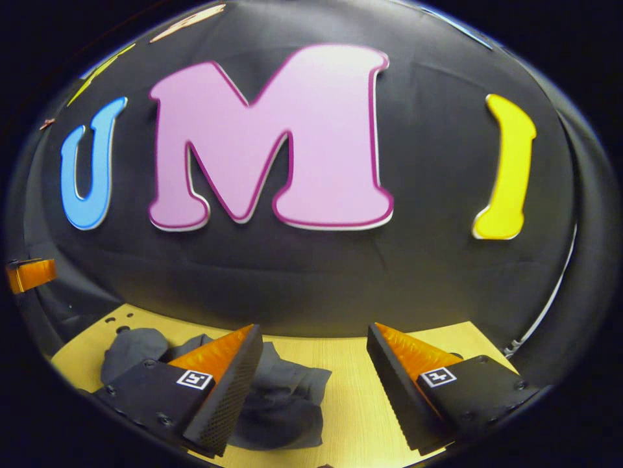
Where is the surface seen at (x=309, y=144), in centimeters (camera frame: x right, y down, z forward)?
(-0.3, -11.6, 21.9)

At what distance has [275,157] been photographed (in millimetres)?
226

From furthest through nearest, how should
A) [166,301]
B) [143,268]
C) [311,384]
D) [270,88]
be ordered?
[166,301]
[143,268]
[311,384]
[270,88]

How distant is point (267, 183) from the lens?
0.788 ft

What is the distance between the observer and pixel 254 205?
0.250 meters

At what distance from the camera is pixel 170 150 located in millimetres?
214

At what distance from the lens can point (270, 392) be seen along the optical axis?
0.251 meters

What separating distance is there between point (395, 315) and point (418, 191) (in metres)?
0.281

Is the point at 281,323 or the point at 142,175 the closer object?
the point at 142,175

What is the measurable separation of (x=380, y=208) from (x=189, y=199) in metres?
0.253

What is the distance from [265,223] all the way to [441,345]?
475 mm

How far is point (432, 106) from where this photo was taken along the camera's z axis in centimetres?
19.0

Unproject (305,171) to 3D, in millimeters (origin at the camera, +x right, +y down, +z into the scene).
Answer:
(-7, -82, 233)

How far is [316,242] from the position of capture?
278mm

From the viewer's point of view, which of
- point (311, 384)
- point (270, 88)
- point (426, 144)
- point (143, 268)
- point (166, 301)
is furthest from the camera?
point (166, 301)

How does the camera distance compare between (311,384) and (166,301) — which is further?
(166,301)

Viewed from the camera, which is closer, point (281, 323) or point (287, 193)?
point (287, 193)

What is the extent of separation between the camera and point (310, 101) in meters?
0.197

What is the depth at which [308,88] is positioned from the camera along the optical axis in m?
0.189

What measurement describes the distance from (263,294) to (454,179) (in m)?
0.361

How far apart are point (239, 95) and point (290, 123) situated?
82 mm

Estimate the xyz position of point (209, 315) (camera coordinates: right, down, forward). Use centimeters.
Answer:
(-22.2, 19.9, 38.3)

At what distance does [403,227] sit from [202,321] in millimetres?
474
